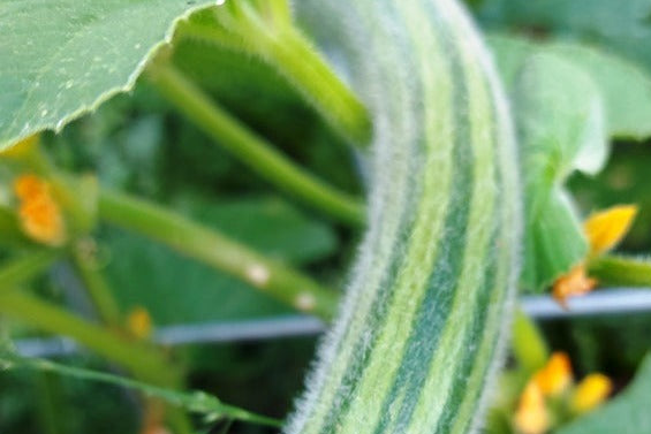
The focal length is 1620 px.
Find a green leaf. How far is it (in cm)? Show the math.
Pixel: (551, 150)
Endpoints: (542, 48), (558, 274)
Size in the image = √((558 - 542)² + (274 - 48)²) = 227 px
Actual size ≈ 6.1 cm
Depth = focal length × actual size / size in the image = 1620 × 6.1 / 227 = 43.5 cm
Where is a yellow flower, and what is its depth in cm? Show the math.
Pixel: (39, 211)
Endpoints: (23, 174), (55, 246)
Size in the image = √((55 - 23)² + (246 - 174)²) = 79 px
Actual size ≈ 2.5 cm
Depth = focal length × actual size / size in the image = 1620 × 2.5 / 79 = 51.3 cm
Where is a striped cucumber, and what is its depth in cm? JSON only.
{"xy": [365, 379], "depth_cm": 37.8}
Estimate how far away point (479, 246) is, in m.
0.40
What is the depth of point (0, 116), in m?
0.37
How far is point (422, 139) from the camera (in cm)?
41.8
